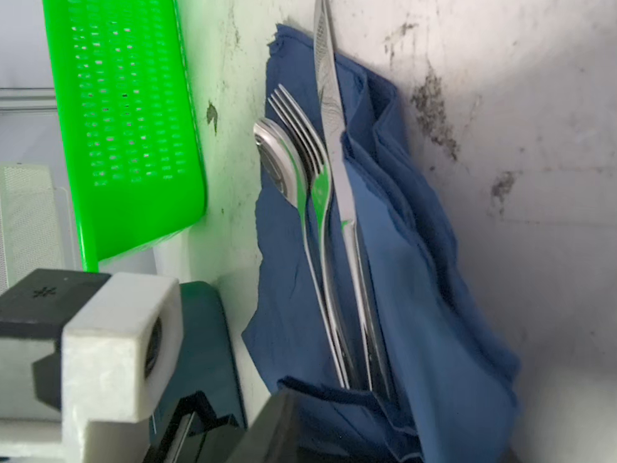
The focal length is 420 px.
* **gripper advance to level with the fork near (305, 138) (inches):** 4.8
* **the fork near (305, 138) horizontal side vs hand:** left
